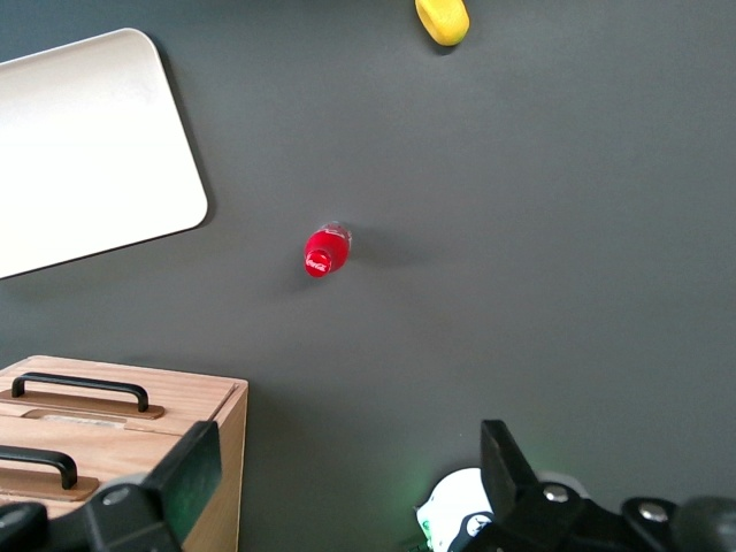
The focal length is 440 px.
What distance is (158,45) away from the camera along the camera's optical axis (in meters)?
0.577

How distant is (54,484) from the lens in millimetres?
421

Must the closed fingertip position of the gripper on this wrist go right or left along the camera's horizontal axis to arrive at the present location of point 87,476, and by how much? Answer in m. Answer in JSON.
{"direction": "left", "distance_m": 0.276}

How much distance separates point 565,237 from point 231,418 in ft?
1.771

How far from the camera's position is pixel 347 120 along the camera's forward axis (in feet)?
1.976

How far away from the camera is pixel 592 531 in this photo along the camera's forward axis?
8.9 centimetres

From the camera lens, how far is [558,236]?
2.108ft

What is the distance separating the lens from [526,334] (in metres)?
0.677

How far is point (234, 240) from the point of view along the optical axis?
638 millimetres

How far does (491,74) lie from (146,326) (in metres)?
0.614

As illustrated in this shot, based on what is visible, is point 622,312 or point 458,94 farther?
point 622,312

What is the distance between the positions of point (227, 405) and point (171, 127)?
38.8 centimetres

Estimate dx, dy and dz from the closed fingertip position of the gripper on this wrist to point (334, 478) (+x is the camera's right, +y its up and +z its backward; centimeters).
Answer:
(-5.5, -28.2, -57.6)

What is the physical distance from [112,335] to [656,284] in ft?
2.712

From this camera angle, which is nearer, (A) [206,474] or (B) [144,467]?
(A) [206,474]

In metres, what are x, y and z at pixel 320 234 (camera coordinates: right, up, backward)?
(-0.064, 0.051, -0.535)

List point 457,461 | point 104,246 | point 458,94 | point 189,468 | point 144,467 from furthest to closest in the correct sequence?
point 457,461, point 104,246, point 458,94, point 144,467, point 189,468

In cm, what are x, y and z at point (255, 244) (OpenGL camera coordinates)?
(-17.0, 4.7, -64.0)

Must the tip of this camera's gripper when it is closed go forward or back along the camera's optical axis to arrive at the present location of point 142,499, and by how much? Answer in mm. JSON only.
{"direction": "back", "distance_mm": 59}

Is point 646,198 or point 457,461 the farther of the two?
point 457,461

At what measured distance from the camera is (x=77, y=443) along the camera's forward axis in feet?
1.593

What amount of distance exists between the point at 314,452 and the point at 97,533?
2.234 ft

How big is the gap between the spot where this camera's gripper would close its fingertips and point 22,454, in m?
0.436

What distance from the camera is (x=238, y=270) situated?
649mm

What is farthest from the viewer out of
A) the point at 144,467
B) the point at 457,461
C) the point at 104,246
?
the point at 457,461

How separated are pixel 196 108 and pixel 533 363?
2.022 feet

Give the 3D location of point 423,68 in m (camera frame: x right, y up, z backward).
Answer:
(0.067, 0.278, -0.589)
